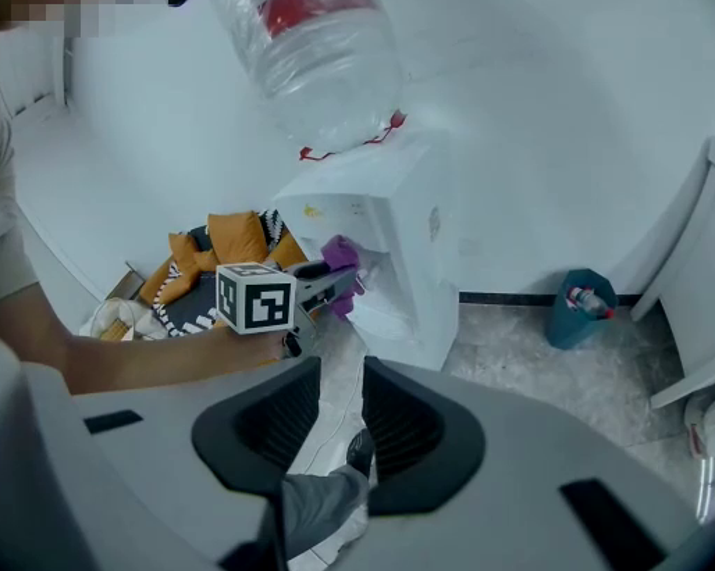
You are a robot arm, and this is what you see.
Question: Give me the depth of the cloth at (341, 250). Use meters.
Answer: 0.32

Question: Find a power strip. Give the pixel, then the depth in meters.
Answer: Not in view.

Question: I want to know how far the dispenser at (409, 250) is from the camera. Use meters.
Answer: 0.32

